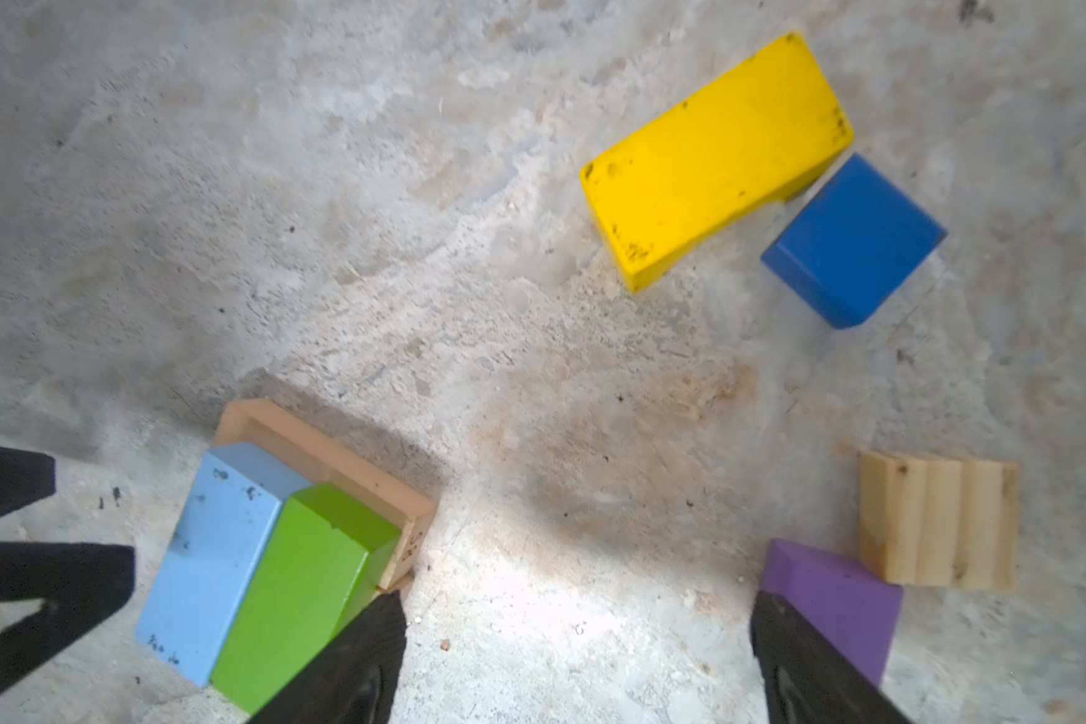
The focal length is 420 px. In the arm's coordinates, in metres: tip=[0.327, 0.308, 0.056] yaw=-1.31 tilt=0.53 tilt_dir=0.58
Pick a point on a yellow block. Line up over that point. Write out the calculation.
Yellow block: pixel (744, 144)
Going straight down, the gripper lands at: (594, 554)
Error right in the picture ≈ 0.041 m
Error up in the picture ≈ 0.103 m
Picture right, in the arm's axes = (cos(yaw), sin(yaw)) = (cos(-1.31), sin(-1.31)) = (0.258, -0.966)
Picture up, in the arm's axes = (-sin(yaw), cos(yaw)) = (0.966, 0.258)
Move = error right * picture right + error up * picture up = 0.041 * (0.258, -0.966) + 0.103 * (0.966, 0.258) = (0.110, -0.013) m
Target = tip + move = (0.327, 0.308) + (0.110, -0.013) = (0.437, 0.295) m
Length of the move = sqrt(0.110^2 + (-0.013)^2) = 0.111 m
Already lined up (within 0.02 m)? 0.111 >= 0.02, so no
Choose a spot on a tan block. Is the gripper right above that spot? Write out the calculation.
Tan block: pixel (939, 507)
Going straight down, the gripper lands at: (594, 554)
Error right in the picture ≈ 0.089 m
Error up in the picture ≈ 0.021 m
Picture right, in the arm's axes = (cos(yaw), sin(yaw)) = (cos(-1.31), sin(-1.31)) = (0.258, -0.966)
Picture up, in the arm's axes = (-sin(yaw), cos(yaw)) = (0.966, 0.258)
Move = error right * picture right + error up * picture up = 0.089 * (0.258, -0.966) + 0.021 * (0.966, 0.258) = (0.043, -0.081) m
Target = tip + move = (0.327, 0.308) + (0.043, -0.081) = (0.370, 0.227) m
Length of the move = sqrt(0.043^2 + (-0.081)^2) = 0.092 m
Lined up (within 0.02 m)? 0.092 >= 0.02, so no
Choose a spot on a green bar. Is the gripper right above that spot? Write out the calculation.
Green bar: pixel (329, 548)
Going straight down, the gripper lands at: (594, 554)
Error right in the picture ≈ -0.069 m
Error up in the picture ≈ 0.009 m
Picture right, in the arm's axes = (cos(yaw), sin(yaw)) = (cos(-1.31), sin(-1.31)) = (0.258, -0.966)
Picture up, in the arm's axes = (-sin(yaw), cos(yaw)) = (0.966, 0.258)
Move = error right * picture right + error up * picture up = -0.069 * (0.258, -0.966) + 0.009 * (0.966, 0.258) = (-0.009, 0.069) m
Target = tip + move = (0.327, 0.308) + (-0.009, 0.069) = (0.318, 0.377) m
Length of the move = sqrt((-0.009)^2 + 0.069^2) = 0.070 m
Lined up (within 0.02 m)? 0.070 >= 0.02, so no
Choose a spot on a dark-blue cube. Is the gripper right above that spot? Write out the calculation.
Dark-blue cube: pixel (860, 237)
Going straight down, the gripper lands at: (594, 554)
Error right in the picture ≈ 0.071 m
Error up in the picture ≈ 0.084 m
Picture right, in the arm's axes = (cos(yaw), sin(yaw)) = (cos(-1.31), sin(-1.31)) = (0.258, -0.966)
Picture up, in the arm's axes = (-sin(yaw), cos(yaw)) = (0.966, 0.258)
Move = error right * picture right + error up * picture up = 0.071 * (0.258, -0.966) + 0.084 * (0.966, 0.258) = (0.099, -0.047) m
Target = tip + move = (0.327, 0.308) + (0.099, -0.047) = (0.426, 0.261) m
Length of the move = sqrt(0.099^2 + (-0.047)^2) = 0.110 m
Lined up (within 0.02 m)? 0.110 >= 0.02, so no
